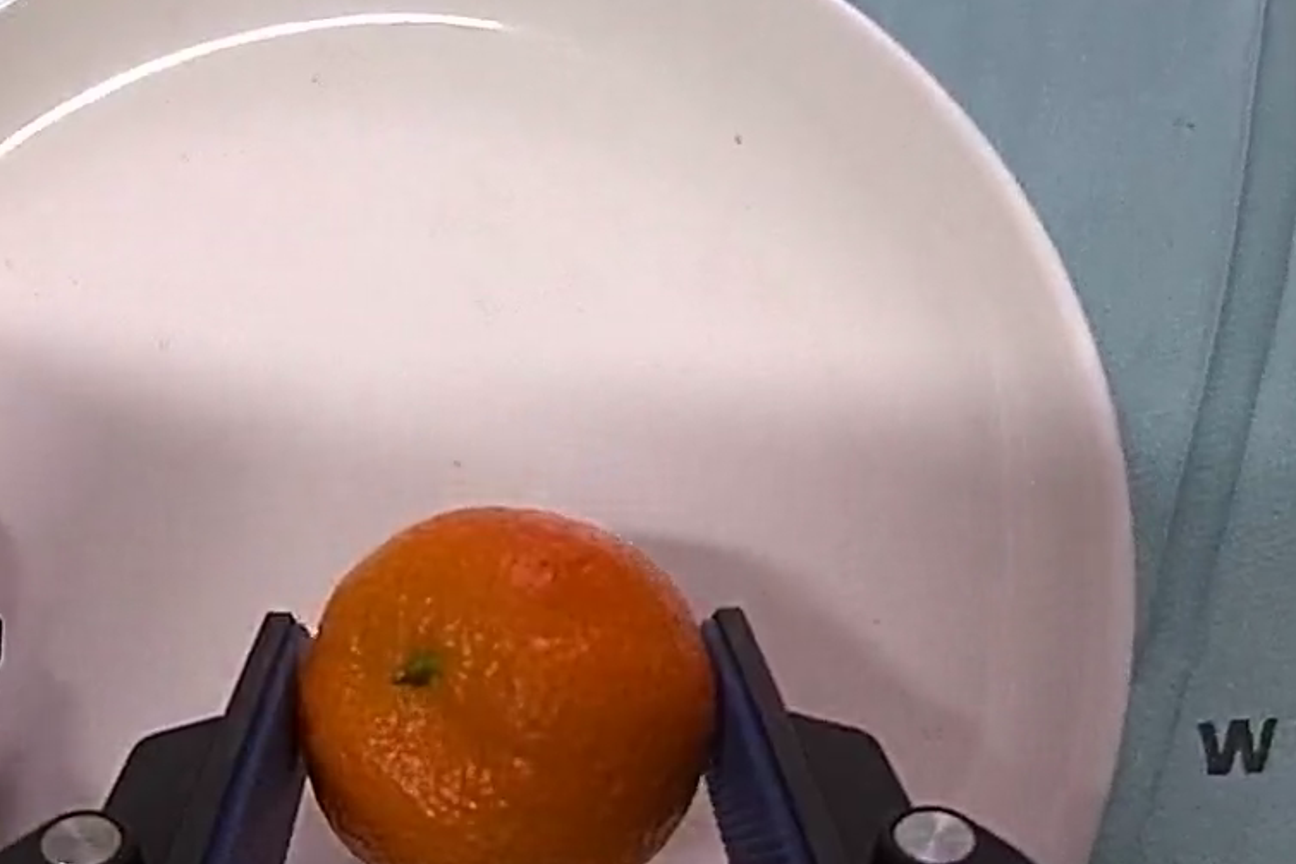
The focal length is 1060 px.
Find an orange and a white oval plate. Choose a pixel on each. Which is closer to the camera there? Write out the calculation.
Orange: pixel (507, 681), depth ≈ 9.6 cm
White oval plate: pixel (317, 215), depth ≈ 18.8 cm
Compare the depths: 9.6 < 18.8
Closer to the camera: orange
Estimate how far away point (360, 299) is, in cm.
17.9
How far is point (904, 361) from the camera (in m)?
0.145
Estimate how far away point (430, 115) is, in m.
0.189
